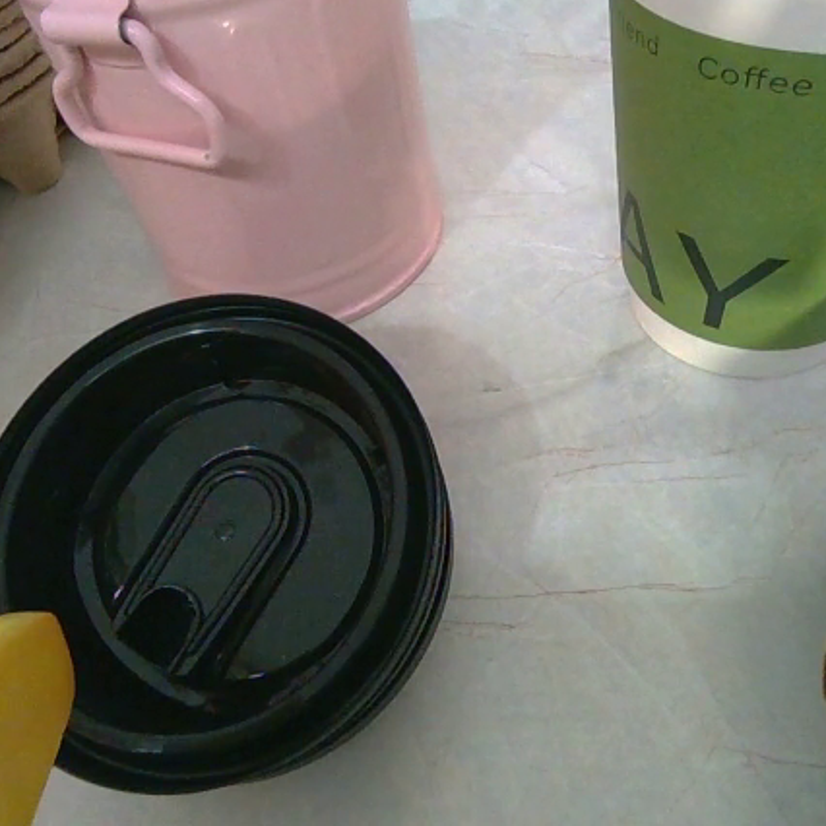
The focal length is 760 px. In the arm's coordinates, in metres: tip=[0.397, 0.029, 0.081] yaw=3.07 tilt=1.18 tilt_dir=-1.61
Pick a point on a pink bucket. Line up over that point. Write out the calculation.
Pink bucket: pixel (266, 92)
Going straight down, the gripper lands at: (480, 785)
Gap right in the image ≈ -0.036 m
Gap up in the image ≈ 0.119 m
Image right, in the arm's axes = (cos(yaw), sin(yaw)) = (cos(3.07), sin(3.07)) = (-0.997, 0.072)
Image up, in the arm's axes = (-sin(yaw), cos(yaw)) = (-0.072, -0.997)
Move = gap right · image right + gap up · image up = -0.036 · (-0.997, 0.072) + 0.119 · (-0.072, -0.997) = (0.027, -0.121) m
Target = tip + move = (0.397, 0.029) + (0.027, -0.121) = (0.424, -0.092) m
Distance to move = √(0.027² + (-0.121)²) = 0.124 m
Lined up already (within 0.02 m)? 0.124 ≥ 0.02, so no
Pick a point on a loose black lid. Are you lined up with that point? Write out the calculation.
Loose black lid: pixel (208, 536)
Going straight down, the gripper lands at: (480, 785)
Gap right in the image ≈ -0.051 m
Gap up in the image ≈ 0.041 m
Image right, in the arm's axes = (cos(yaw), sin(yaw)) = (cos(3.07), sin(3.07)) = (-0.997, 0.072)
Image up, in the arm's axes = (-sin(yaw), cos(yaw)) = (-0.072, -0.997)
Move = gap right · image right + gap up · image up = -0.051 · (-0.997, 0.072) + 0.041 · (-0.072, -0.997) = (0.048, -0.045) m
Target = tip + move = (0.397, 0.029) + (0.048, -0.045) = (0.445, -0.016) m
Distance to move = √(0.048² + (-0.045)²) = 0.066 m
Lined up (within 0.02 m)? 0.066 ≥ 0.02, so no
